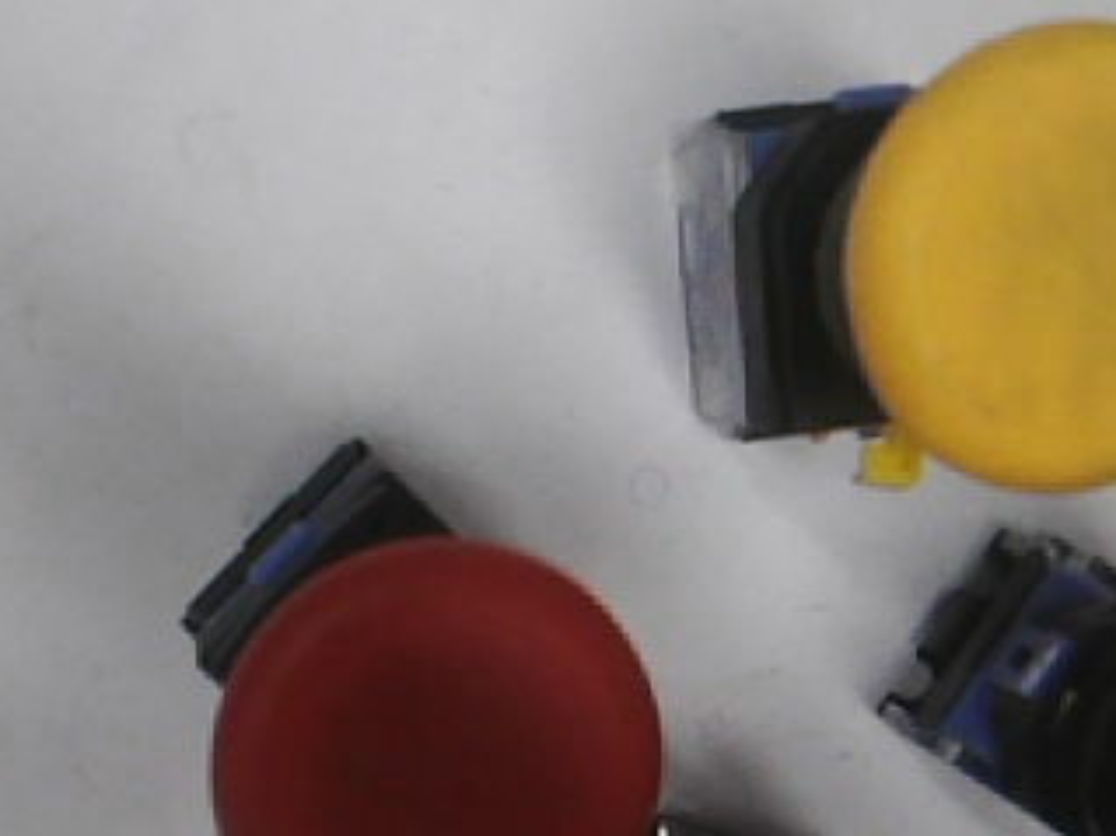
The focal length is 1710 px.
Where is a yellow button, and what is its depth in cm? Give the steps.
Pixel: (1065, 253)
Endpoints: (1067, 22), (1067, 487)
Apparent span = 487 − 22 = 465 px
Real span ≈ 3.8 cm
Depth = focal length × real span / apparent span = 1710 × 3.8 / 465 = 14.0 cm
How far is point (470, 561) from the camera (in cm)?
14.2
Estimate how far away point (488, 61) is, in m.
0.205
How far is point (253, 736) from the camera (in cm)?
14.1
